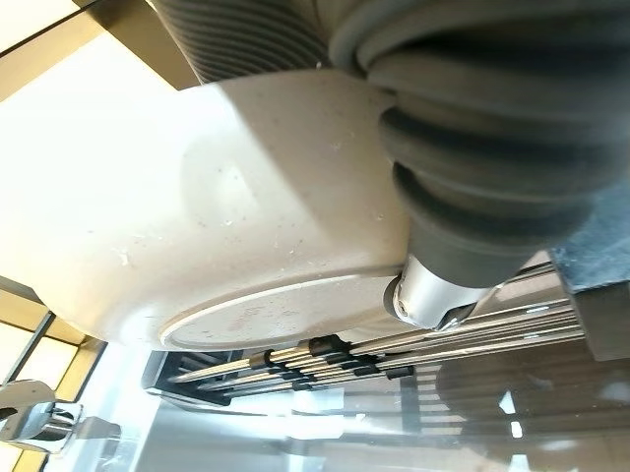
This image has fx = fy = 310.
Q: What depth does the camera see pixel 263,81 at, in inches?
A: 2.7 inches.
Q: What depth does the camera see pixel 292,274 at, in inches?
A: 3.7 inches.
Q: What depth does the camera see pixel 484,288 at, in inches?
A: 3.4 inches.
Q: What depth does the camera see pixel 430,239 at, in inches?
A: 3.1 inches.
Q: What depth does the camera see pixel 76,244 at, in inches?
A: 3.7 inches.
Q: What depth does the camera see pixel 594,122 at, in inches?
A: 1.8 inches.
